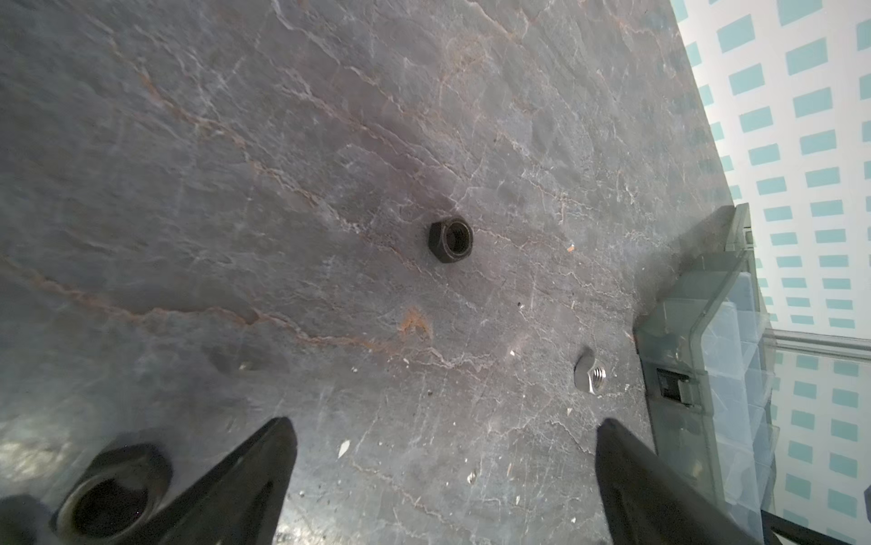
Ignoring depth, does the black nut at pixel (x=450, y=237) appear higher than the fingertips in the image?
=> yes
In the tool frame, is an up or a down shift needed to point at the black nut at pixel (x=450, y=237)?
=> up
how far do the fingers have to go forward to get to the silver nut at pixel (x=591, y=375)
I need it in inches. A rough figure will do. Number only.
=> 4
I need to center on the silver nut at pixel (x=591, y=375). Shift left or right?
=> right
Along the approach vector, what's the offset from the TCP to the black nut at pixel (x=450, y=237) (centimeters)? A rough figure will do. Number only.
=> 9
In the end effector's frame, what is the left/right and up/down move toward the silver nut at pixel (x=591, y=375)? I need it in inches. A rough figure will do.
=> 4 to the right, then 3 down
